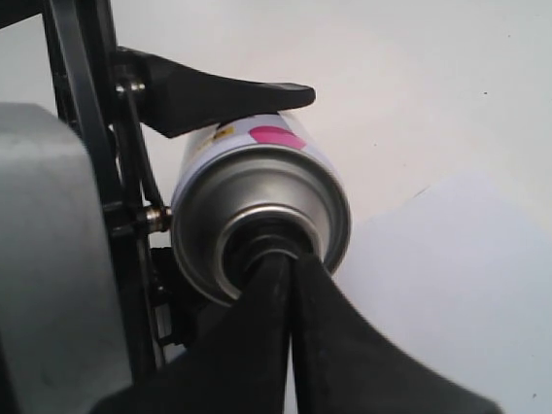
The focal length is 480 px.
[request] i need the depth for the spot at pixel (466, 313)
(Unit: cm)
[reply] 22.3 centimeters
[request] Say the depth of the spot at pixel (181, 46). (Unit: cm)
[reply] 51.8 centimeters
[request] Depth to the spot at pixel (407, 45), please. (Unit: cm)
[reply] 39.3 centimeters
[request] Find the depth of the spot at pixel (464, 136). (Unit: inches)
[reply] 12.0 inches
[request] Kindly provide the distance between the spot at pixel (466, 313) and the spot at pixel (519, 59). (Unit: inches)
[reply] 8.3 inches
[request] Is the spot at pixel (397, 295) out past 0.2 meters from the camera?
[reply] yes
